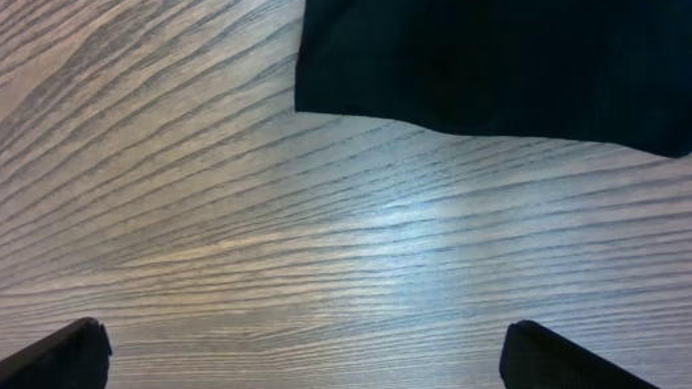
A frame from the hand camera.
Should the gripper go up or down in the onboard camera view so it's aimed squarely at the cloth located at 514,42?
=> up
Sideways adjustment for the cloth located at 514,42?
=> right by 6.8 centimeters
How far in front of the tool tip does the cloth located at 514,42 sit along the gripper's axis, ignoring sideways offset?
=> roughly 7.3 centimeters
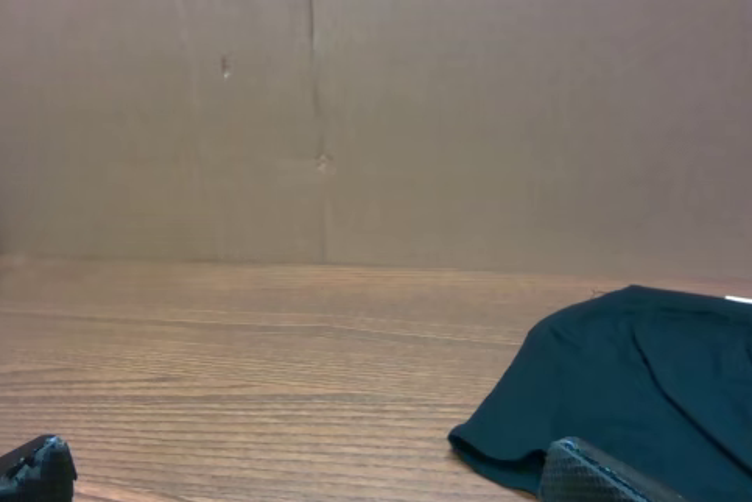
Sideways adjustment for the cloth located at 659,373?
=> right by 27.9 centimeters
How far in front of the tool tip does the cloth located at 659,373 sit along the gripper's axis, ignoring sideways offset?
=> roughly 26.2 centimeters
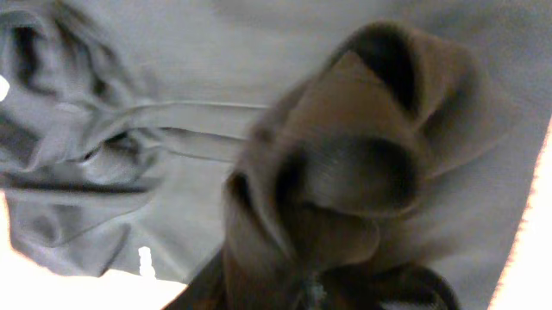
Sideways adjustment for the small white logo located at 144,251?
=> left by 11.0 centimeters
How far in front of the tool tip does the small white logo located at 144,251 sit along the gripper's axis, ignoring sideways offset?
=> roughly 10.7 centimeters
